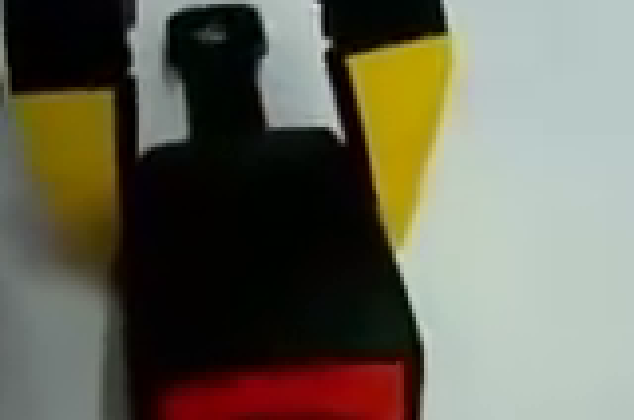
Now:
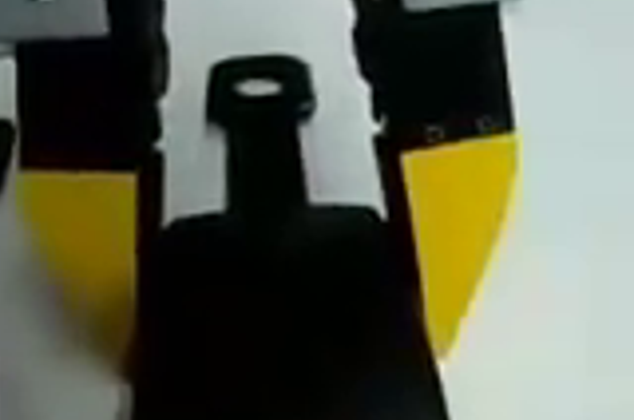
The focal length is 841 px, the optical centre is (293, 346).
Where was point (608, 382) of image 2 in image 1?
[563, 295]
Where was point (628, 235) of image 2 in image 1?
[579, 168]
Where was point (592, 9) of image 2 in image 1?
out of view
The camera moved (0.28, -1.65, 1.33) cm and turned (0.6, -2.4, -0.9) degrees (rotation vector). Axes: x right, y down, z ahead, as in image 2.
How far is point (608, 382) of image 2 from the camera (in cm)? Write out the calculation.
Same point in image 1: (563, 295)
Lens distortion: too large to triangulate
Estimated depth ≈ 17.3 cm
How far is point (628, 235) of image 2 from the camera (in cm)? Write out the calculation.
Same point in image 1: (579, 168)
Lens distortion: too large to triangulate
Estimated depth ≈ 19.8 cm
